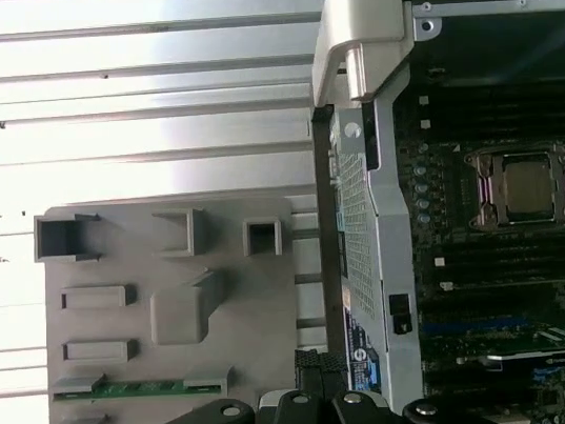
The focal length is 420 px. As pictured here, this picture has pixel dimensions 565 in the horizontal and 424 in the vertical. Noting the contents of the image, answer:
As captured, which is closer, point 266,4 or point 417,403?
point 417,403

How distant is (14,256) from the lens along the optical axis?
0.378 m

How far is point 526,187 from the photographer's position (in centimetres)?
35.0

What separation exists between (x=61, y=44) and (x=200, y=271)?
0.799 feet

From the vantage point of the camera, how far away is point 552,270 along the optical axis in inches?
13.82

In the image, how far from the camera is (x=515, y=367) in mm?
283

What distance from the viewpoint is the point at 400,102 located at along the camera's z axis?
1.173 feet

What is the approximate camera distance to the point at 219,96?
0.379 meters

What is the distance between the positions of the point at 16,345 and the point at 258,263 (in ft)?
0.747

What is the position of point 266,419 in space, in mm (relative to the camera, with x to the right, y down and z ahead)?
(-4, 57, 114)

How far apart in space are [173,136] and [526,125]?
0.312 metres

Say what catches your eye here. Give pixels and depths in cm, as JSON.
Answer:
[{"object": "green strip", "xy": [142, 386], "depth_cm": 35.5}]

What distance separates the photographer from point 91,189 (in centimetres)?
37.6

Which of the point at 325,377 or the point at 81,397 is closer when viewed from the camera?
the point at 325,377

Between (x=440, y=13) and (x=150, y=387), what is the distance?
0.346 meters

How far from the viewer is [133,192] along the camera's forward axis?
376mm

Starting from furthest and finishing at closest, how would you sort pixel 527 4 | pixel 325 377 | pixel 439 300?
pixel 439 300, pixel 527 4, pixel 325 377

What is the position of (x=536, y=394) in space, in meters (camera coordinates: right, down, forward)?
(0.218, 0.157, 0.349)
